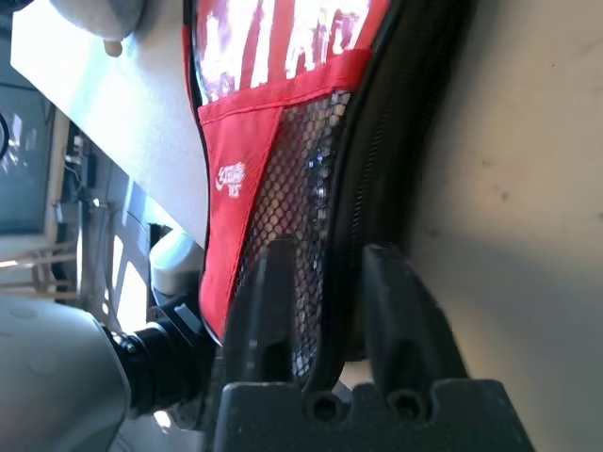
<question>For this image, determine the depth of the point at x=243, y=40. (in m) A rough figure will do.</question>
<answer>Close to 0.16 m.</answer>
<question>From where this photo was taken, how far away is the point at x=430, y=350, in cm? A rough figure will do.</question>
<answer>Somewhere near 8 cm.</answer>
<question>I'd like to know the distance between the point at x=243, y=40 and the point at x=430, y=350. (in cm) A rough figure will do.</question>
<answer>I'd say 14 cm.</answer>
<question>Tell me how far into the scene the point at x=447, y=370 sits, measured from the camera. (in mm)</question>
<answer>It's about 78 mm away.</answer>
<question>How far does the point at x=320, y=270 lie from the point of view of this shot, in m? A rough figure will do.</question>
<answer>I'd estimate 0.12 m.</answer>
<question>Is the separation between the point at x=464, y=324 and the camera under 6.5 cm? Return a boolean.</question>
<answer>false</answer>
